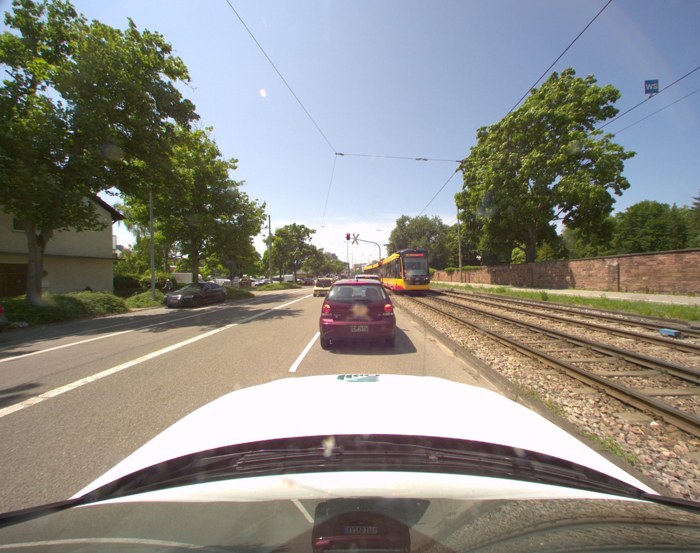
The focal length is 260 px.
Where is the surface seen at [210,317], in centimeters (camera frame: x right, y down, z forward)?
(-587, 170, 1065)

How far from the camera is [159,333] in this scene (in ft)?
24.6

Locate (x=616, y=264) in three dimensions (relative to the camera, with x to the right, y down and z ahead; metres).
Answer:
(14.74, -0.60, 14.75)

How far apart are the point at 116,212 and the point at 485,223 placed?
1153 inches

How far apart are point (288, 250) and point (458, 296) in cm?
2968

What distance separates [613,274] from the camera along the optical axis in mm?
14908

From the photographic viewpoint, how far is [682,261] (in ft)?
38.7

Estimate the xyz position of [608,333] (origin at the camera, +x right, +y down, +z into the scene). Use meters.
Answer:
(6.31, 1.44, 6.50)

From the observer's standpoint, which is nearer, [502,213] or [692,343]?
[692,343]

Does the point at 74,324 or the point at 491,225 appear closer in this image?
the point at 74,324

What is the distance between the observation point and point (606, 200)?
20.1 m

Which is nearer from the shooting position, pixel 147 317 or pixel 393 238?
pixel 147 317

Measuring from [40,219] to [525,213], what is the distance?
27.2 m

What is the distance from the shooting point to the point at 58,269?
17041mm

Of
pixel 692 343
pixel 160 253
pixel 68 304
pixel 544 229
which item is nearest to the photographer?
pixel 692 343

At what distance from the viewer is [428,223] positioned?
6871cm

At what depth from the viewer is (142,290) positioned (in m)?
19.3

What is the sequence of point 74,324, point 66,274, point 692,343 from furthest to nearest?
point 66,274 → point 74,324 → point 692,343

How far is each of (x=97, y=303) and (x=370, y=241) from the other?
23334 mm

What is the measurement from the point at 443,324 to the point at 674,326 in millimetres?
5920

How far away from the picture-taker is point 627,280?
14235 millimetres

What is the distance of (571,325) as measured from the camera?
7659 millimetres

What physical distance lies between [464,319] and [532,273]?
1698 cm
